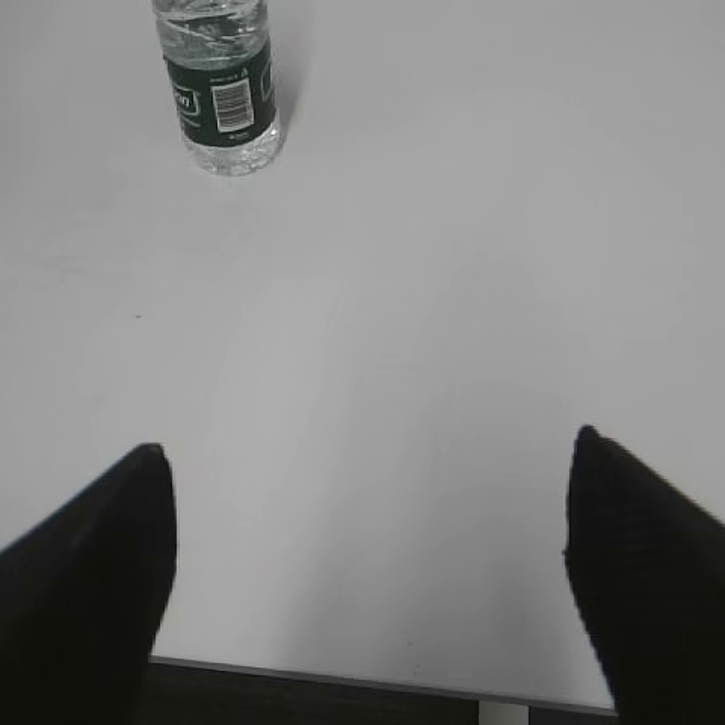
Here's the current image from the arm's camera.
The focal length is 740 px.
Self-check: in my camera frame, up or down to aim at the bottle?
up
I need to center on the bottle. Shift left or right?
left
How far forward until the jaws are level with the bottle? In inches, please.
12.7
